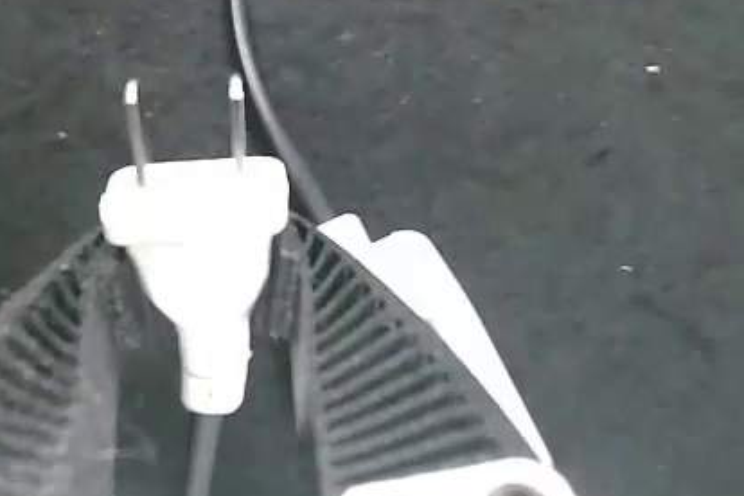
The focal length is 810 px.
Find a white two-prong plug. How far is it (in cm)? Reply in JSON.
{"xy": [194, 221], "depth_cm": 11.5}
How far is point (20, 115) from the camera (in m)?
0.16
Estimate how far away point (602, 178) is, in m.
0.18
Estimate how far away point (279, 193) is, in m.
0.12
